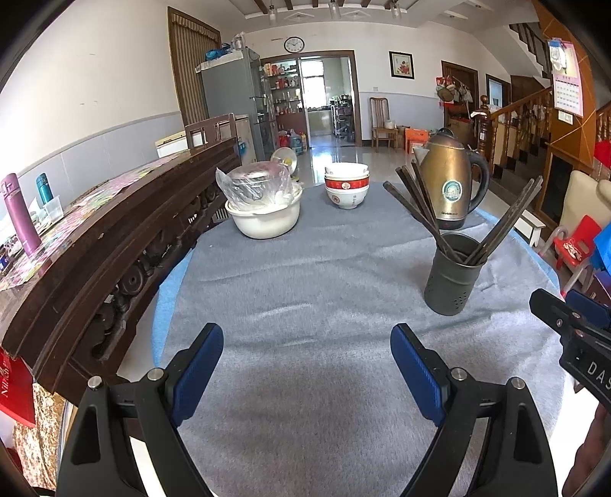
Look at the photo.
Query: How far apart, point to point, are the spot at pixel (157, 128) and the carved wooden rail at (114, 237)? (Unit: cm) Leave out the unit.
Result: 195.2
Query: How far apart, point to point, are the spot at pixel (499, 282) and the spot at pixel (370, 163)? (Unit: cm) Leave out the unit.
Result: 320.7
Query: How far apart, point to point, are the spot at pixel (284, 110) and the spot at pixel (133, 197)? (Unit: cm) Leave out the unit.
Result: 447.5
